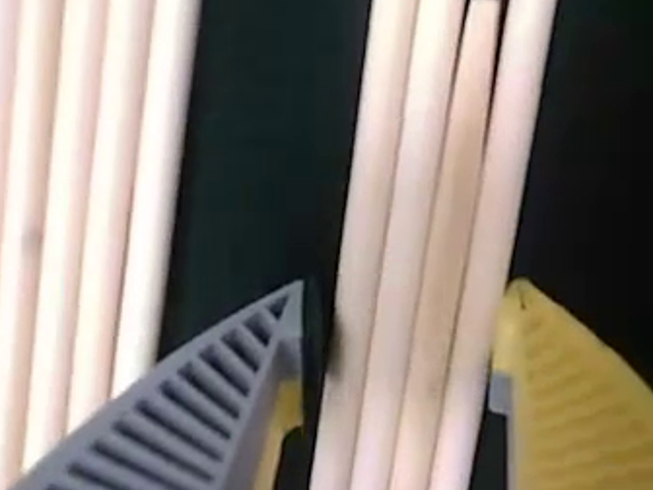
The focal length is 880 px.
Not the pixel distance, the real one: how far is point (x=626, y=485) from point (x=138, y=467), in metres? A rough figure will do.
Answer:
0.05 m
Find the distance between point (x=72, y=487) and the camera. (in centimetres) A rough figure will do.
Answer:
9 cm
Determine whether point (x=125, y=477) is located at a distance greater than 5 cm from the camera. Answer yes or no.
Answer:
Yes
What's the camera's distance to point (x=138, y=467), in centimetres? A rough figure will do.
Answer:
9 cm
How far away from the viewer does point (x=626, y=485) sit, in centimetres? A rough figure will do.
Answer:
9 cm
